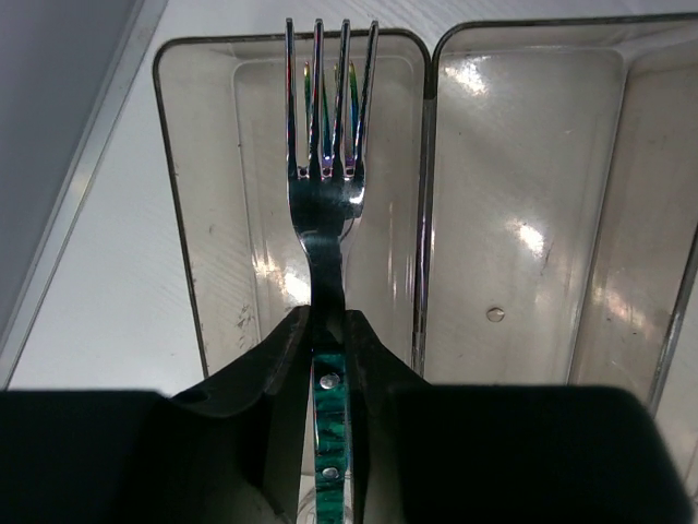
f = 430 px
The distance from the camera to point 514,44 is 160 mm.
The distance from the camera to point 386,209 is 186 mm.
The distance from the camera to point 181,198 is 198 mm.
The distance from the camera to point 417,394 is 34 mm.
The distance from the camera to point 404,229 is 189 mm.
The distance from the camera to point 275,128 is 180 mm.
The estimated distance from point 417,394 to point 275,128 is 166 mm.
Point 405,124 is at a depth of 173 mm.
